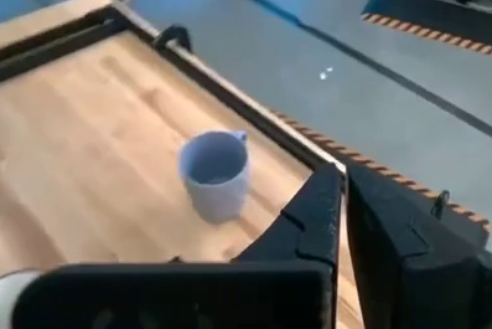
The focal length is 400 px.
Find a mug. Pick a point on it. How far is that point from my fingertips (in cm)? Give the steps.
Where the fingertips would meet: pixel (344, 178), depth ≈ 10.9 cm
Mug: pixel (213, 154), depth ≈ 54.2 cm
Ahead = object depth − fingertip depth = 54.2 − 10.9 = 43.3 cm
Right of the fingertips ≈ -13.4 cm
Down from the fingertips ≈ 4.2 cm
Distance = √(ahead² + right² + down²) = √(43.3² + (-13.4)² + 4.2²) = 45.5 cm
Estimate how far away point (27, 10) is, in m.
2.351
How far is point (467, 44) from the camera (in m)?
2.510
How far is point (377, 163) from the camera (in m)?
1.776
